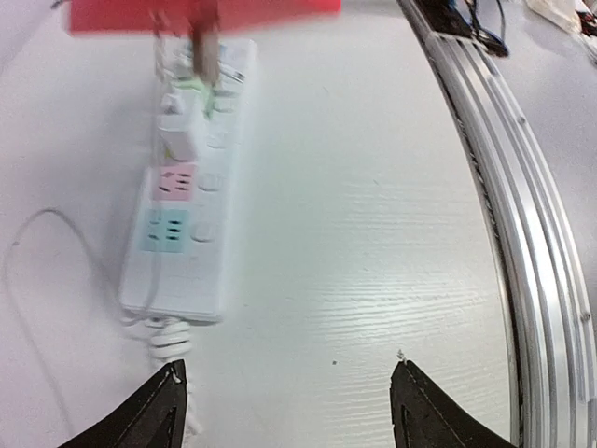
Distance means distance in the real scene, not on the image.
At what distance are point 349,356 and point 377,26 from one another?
0.433 metres

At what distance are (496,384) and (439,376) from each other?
60 millimetres

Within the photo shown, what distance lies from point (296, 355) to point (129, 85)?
1.148 feet

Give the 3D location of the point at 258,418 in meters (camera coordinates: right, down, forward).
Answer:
(-0.022, 0.143, 0.197)

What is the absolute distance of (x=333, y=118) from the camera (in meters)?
0.313

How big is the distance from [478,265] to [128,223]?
31.4 cm

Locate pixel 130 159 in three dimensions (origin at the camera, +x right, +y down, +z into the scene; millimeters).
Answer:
(-158, -59, 286)

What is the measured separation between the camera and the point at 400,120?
31.6cm

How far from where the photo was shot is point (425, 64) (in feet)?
1.199

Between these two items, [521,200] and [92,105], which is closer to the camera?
[521,200]

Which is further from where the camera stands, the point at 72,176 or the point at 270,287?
the point at 72,176

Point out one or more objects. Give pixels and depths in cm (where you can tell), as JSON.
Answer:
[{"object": "metal rail", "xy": [522, 205], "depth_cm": 26.5}, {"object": "red adapter", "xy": [201, 14]}]

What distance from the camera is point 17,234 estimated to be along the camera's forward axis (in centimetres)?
24.7

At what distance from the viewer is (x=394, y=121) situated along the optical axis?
315 mm

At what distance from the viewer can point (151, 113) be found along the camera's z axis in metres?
0.312

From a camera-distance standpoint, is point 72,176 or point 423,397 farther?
point 72,176

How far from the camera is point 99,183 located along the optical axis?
273 millimetres

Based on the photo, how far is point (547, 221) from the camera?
258 millimetres
